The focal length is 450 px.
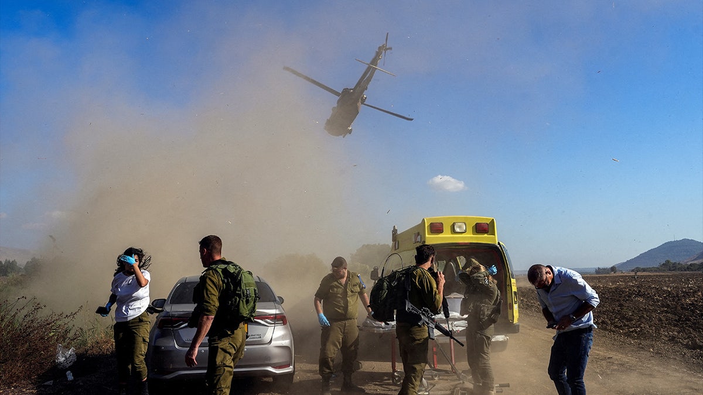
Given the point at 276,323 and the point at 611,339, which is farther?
the point at 611,339

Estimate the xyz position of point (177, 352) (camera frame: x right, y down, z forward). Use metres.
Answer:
(-2.06, 1.84, 5.27)

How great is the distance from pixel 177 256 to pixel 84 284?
4.06 metres

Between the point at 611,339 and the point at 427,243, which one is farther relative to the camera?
the point at 611,339

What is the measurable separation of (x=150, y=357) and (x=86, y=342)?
4608 millimetres

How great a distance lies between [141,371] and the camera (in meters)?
5.11

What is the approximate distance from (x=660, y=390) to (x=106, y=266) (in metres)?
21.9

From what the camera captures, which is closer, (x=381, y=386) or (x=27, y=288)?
(x=381, y=386)

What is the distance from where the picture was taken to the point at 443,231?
286 inches

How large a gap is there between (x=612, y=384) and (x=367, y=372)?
11.5ft

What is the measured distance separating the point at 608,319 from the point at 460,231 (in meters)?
7.91

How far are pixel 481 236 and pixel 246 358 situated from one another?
13.5 feet

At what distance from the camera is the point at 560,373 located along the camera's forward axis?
4.53 m

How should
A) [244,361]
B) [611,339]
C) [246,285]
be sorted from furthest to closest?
1. [611,339]
2. [244,361]
3. [246,285]

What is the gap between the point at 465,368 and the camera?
740 cm

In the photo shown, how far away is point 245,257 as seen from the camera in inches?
1080

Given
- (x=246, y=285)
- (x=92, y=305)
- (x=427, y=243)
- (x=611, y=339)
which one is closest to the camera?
(x=246, y=285)

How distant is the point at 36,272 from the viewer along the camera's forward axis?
20.9 metres

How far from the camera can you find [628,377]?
6516 mm

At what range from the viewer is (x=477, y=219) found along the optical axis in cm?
739

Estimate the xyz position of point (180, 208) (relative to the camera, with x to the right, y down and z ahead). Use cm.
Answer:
(-956, 59, 2488)

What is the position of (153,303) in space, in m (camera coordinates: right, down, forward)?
(-2.46, 1.32, 5.55)

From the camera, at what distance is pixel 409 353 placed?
4492 millimetres
